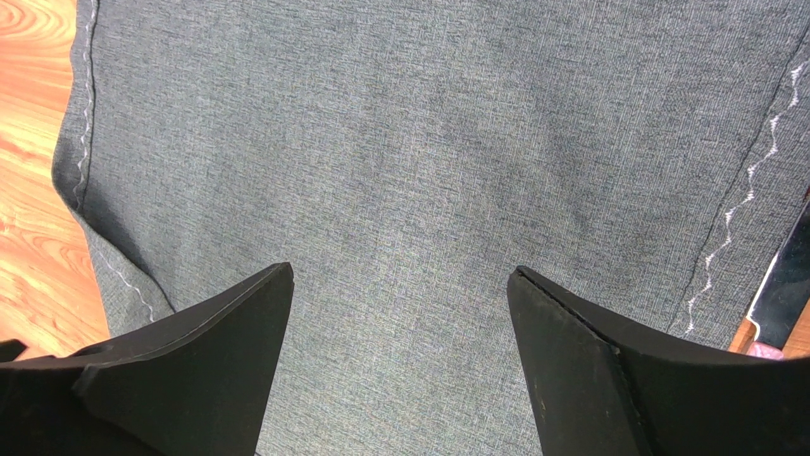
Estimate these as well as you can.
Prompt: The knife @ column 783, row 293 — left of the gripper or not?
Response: no

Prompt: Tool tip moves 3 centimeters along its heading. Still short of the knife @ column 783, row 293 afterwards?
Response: no

